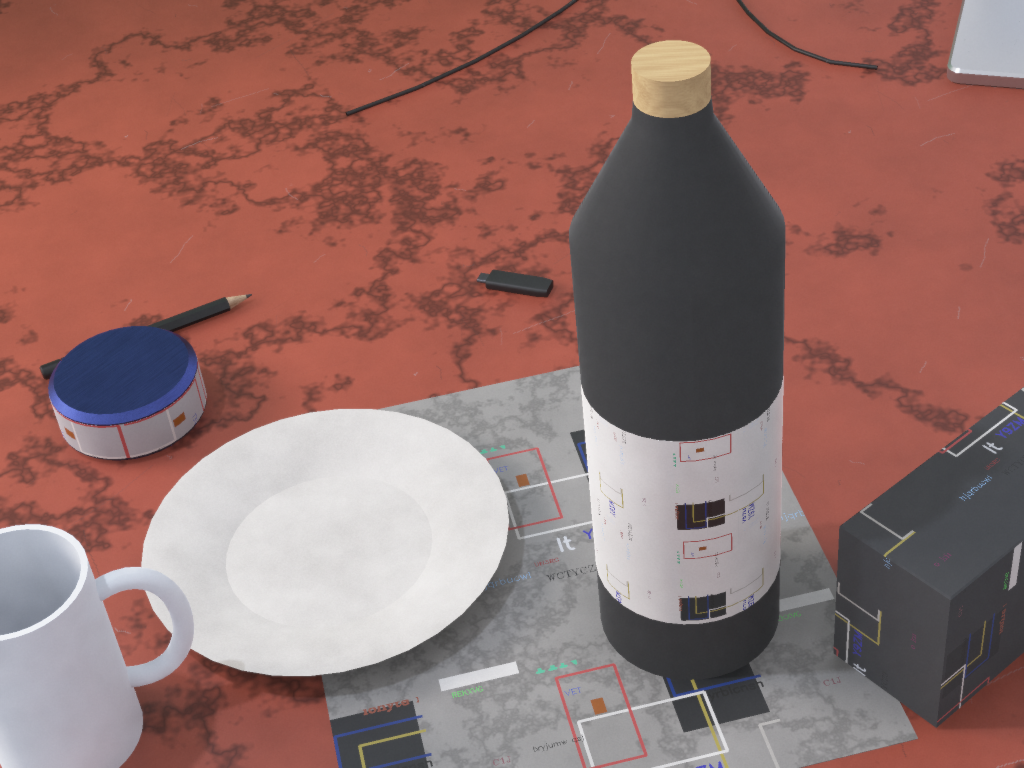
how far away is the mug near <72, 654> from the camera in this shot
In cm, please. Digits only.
76.9
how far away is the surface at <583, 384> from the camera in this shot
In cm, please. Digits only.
75.5
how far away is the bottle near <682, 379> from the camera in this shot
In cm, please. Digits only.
70.9
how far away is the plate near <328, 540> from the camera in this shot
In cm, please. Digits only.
91.9
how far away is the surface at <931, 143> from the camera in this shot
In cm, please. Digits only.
115.2
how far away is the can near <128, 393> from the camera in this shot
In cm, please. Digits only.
97.7
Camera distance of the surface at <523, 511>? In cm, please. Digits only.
92.8
